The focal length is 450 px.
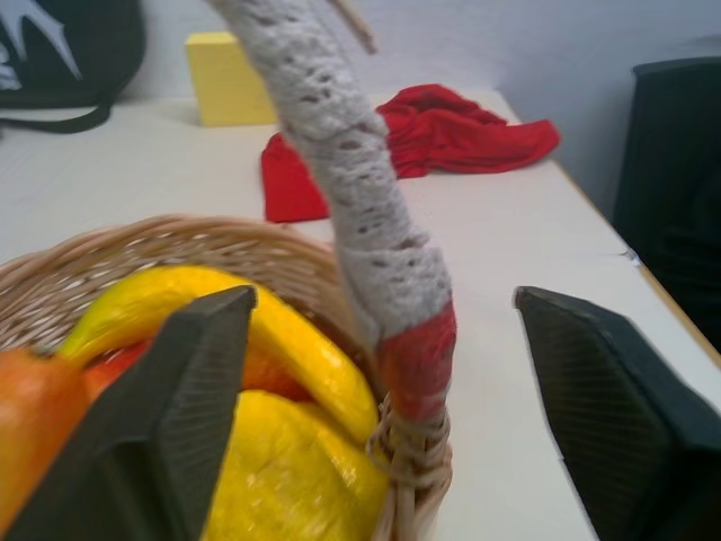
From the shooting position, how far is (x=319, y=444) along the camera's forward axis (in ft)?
0.55

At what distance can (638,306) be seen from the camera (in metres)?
0.32

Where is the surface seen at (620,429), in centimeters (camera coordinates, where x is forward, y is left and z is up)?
(6.6, -4.0, -2.4)

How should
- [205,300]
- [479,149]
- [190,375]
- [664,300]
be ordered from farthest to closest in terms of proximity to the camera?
[479,149]
[664,300]
[205,300]
[190,375]

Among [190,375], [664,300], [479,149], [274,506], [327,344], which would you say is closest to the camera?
[190,375]

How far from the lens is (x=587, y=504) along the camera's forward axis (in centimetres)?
7.3

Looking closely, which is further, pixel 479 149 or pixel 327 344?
pixel 479 149

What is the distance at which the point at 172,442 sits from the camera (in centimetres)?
6.1

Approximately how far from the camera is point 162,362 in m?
0.07

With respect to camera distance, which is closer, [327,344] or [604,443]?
[604,443]

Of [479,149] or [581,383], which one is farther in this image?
[479,149]

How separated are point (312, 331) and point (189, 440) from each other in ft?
0.46

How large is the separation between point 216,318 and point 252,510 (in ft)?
0.32

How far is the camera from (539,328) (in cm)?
9.2

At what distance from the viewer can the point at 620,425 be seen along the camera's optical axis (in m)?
0.07

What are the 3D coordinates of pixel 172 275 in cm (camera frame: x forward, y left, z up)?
(20.5, 8.3, -0.3)

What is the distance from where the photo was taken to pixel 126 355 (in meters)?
0.21

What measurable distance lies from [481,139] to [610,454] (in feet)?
1.52

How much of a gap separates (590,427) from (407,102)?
444 millimetres

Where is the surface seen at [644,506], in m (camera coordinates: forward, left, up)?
(0.062, -0.042, -0.034)

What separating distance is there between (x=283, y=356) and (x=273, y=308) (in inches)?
0.89

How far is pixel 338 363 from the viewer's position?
0.19m

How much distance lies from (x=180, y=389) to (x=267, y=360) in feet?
0.47
